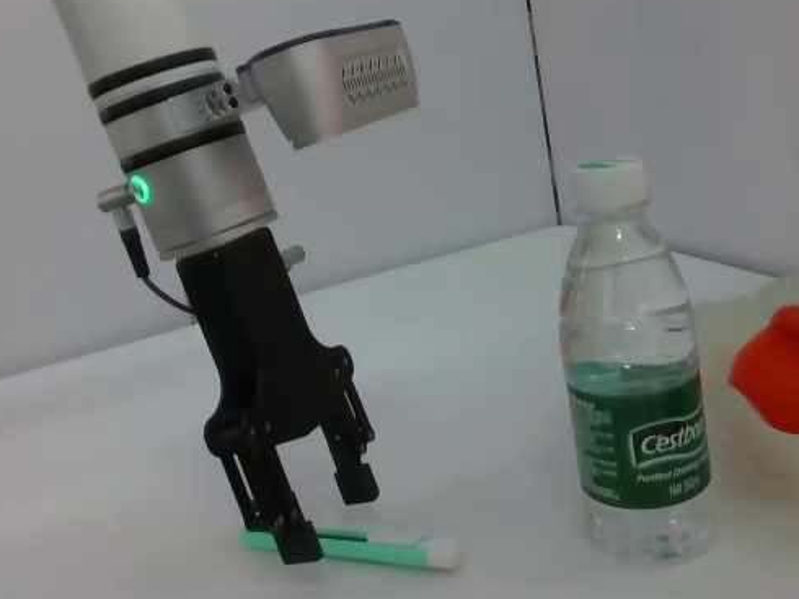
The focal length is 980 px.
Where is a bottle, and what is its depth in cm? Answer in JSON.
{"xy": [626, 327], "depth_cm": 41.3}
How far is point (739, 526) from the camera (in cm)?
45.8
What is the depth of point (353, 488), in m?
0.496
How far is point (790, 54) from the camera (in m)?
0.734
